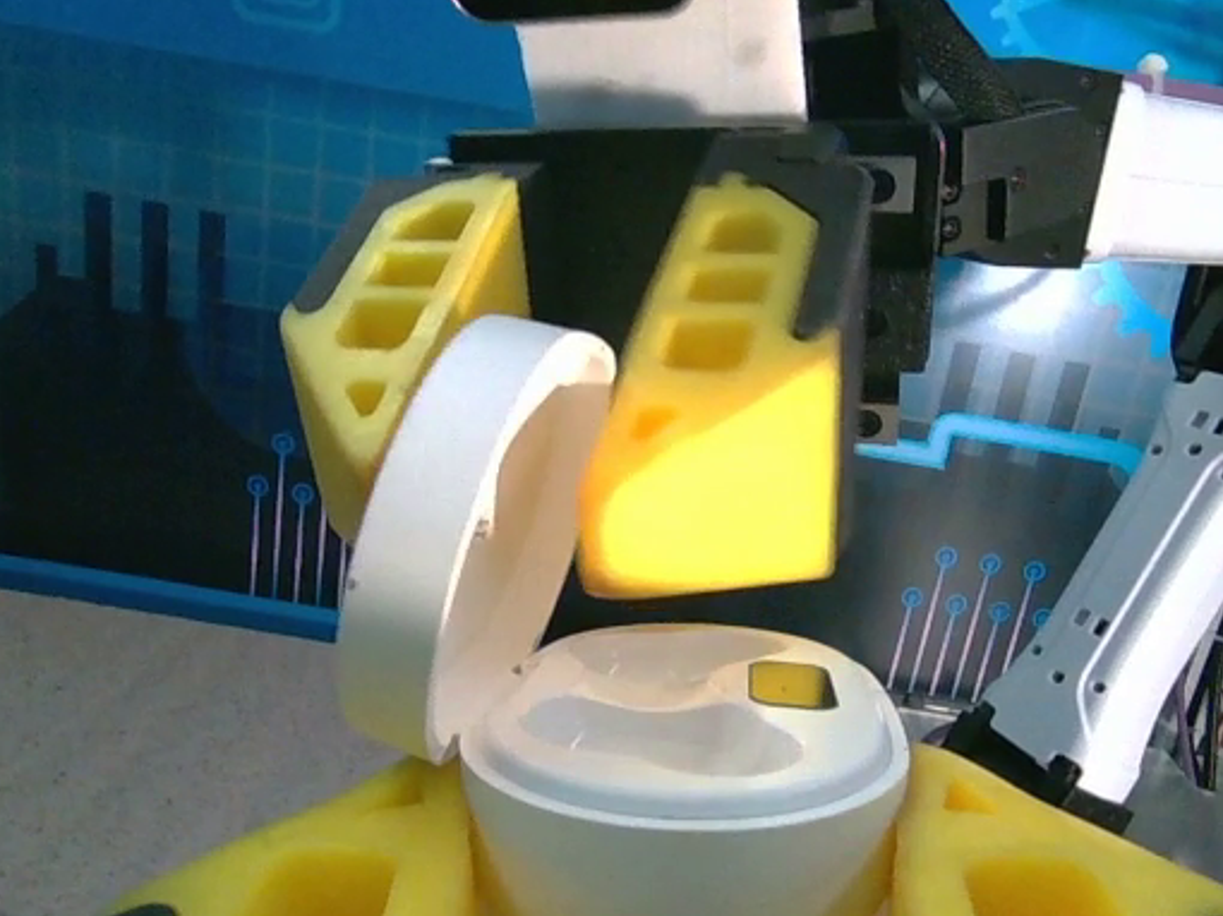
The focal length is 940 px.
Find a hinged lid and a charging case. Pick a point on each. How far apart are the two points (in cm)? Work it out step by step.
Hinged lid: pixel (449, 509), depth ≈ 7.5 cm
Charging case: pixel (684, 790), depth ≈ 6.6 cm
Difference in the image plane ≈ 2.7 cm
Depth difference = 7.5 − 6.6 = 0.9 cm
Distance = √(difference in the image plane² + depth difference²) = √(2.7² + 0.9²) = 2.8 cm
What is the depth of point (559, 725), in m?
0.07
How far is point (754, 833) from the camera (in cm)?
6.5
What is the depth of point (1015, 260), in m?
0.27
